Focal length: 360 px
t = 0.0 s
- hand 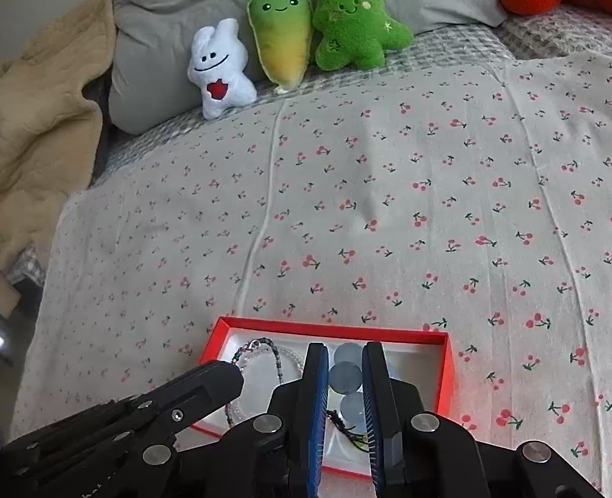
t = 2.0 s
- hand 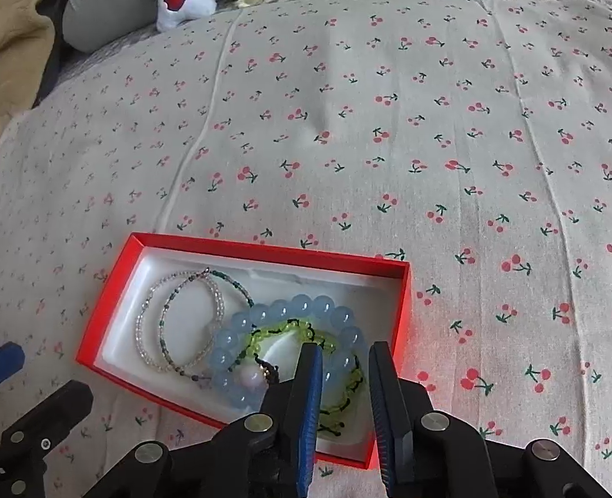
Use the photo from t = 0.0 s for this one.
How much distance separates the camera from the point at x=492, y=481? The z-distance from the camera to the point at x=492, y=481 is 5.6 centimetres.
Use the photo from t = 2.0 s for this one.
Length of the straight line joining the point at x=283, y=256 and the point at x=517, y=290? The direct distance between the point at x=283, y=256 and the point at x=517, y=290 works out to 13.5 centimetres.
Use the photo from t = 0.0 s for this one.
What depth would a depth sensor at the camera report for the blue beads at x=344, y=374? Seen from the camera, the blue beads at x=344, y=374 lies at a depth of 11.5 centimetres.
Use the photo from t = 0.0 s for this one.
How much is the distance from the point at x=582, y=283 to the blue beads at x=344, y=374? Measured in 3D, the distance from the point at x=582, y=283 to the blue beads at x=344, y=374 is 21.8 centimetres.
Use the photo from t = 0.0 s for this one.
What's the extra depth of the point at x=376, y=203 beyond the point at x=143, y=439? The range offset of the point at x=376, y=203 beyond the point at x=143, y=439 is 24.5 centimetres.
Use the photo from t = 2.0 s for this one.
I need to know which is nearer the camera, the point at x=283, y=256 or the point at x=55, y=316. Of the point at x=55, y=316 and the point at x=283, y=256, the one nearer the lens is the point at x=283, y=256.
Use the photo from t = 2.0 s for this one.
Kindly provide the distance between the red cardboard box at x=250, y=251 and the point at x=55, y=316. The actual distance between the red cardboard box at x=250, y=251 and the point at x=55, y=316 is close to 22.1 centimetres.
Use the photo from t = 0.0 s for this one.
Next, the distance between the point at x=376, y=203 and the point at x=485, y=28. Taking depth into account, the point at x=376, y=203 and the point at x=485, y=28 are 52.6 centimetres apart.
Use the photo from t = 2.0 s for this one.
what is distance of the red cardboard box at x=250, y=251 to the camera The red cardboard box at x=250, y=251 has a depth from the camera of 18.9 centimetres.
